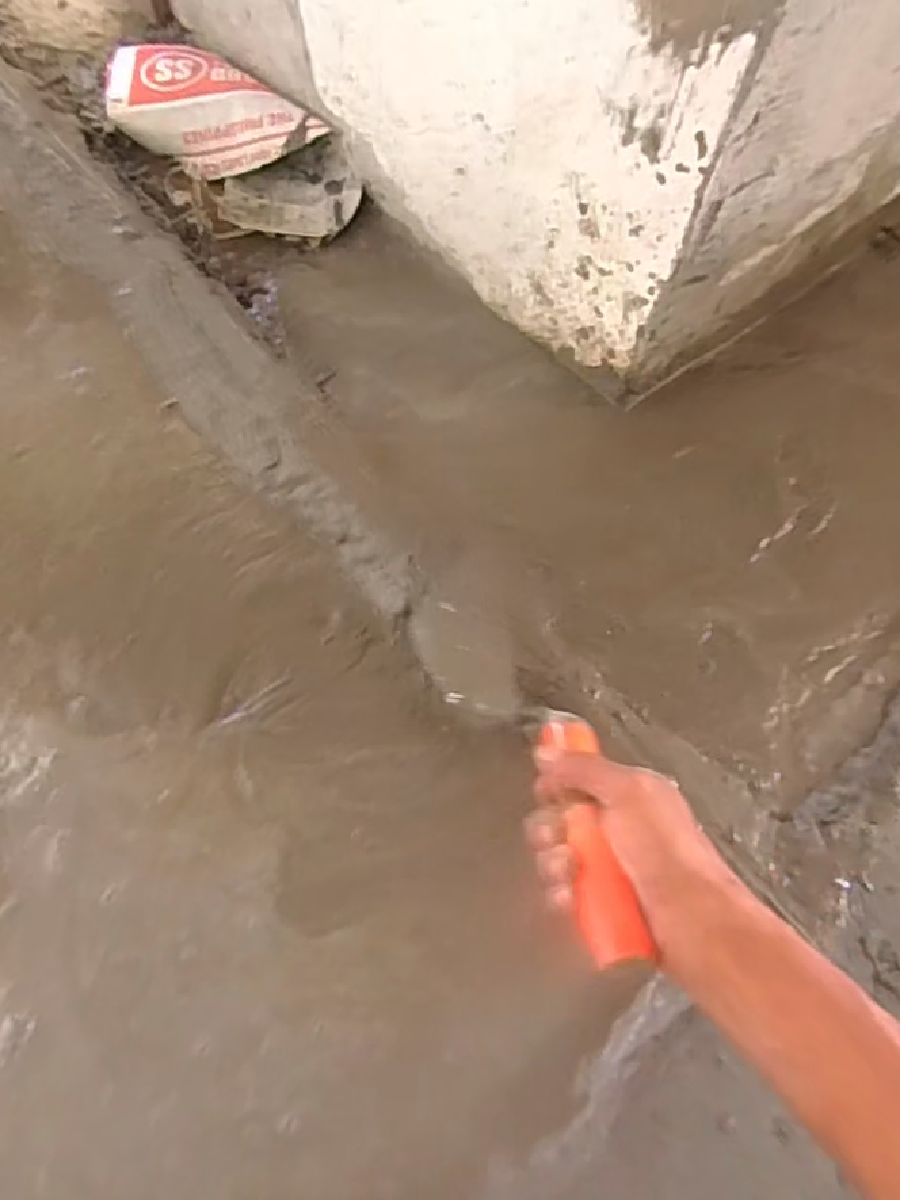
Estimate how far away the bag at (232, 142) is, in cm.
82.6
